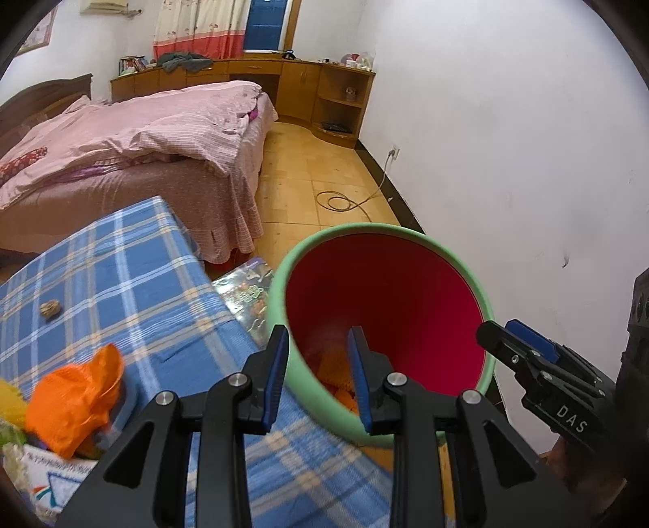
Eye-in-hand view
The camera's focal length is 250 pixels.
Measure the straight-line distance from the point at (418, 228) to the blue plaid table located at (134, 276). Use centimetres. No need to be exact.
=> Going straight from the point at (418, 228) to the blue plaid table located at (134, 276) covers 125 cm.
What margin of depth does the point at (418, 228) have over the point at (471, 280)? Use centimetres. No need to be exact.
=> The camera's distance to the point at (418, 228) is greater than its distance to the point at (471, 280) by 96 cm.
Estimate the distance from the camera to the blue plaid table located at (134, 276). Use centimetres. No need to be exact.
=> The z-distance from the camera to the blue plaid table located at (134, 276) is 21 cm.
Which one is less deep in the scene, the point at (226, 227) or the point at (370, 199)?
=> The point at (226, 227) and the point at (370, 199) differ in depth, and the closer of them is the point at (226, 227).
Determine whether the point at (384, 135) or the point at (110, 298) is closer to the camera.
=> For the point at (384, 135) versus the point at (110, 298), closer to the camera is the point at (110, 298).
